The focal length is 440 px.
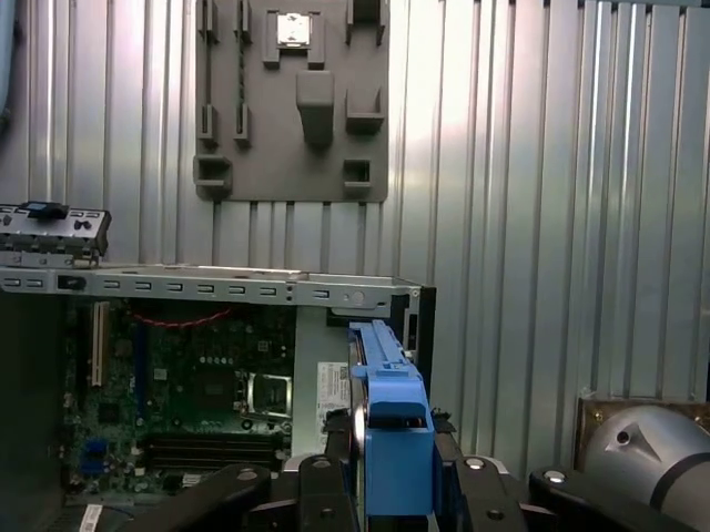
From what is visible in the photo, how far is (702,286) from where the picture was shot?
50.6 centimetres

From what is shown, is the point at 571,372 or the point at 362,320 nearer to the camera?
the point at 362,320

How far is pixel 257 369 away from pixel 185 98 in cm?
30.2

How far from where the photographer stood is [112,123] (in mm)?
469

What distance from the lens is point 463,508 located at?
0.093 m

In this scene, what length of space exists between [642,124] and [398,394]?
1.722ft

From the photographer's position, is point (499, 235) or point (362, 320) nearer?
point (362, 320)

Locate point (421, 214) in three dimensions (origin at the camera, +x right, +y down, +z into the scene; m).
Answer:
(0.073, -0.063, 0.487)

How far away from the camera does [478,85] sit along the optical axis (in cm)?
48.7

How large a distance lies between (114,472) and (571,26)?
0.703 metres

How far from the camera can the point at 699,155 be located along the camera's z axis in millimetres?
502

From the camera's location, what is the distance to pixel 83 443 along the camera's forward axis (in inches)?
18.14

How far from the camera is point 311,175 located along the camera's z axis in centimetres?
47.5

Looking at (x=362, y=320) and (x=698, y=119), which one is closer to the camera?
(x=362, y=320)

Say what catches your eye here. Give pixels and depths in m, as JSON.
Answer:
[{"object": "disk", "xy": [391, 426], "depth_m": 0.134}]

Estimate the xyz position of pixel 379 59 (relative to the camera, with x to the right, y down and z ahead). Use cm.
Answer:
(2.7, -23.1, 47.5)

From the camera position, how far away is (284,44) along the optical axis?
1.499 feet

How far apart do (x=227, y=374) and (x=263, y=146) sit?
24.6 cm
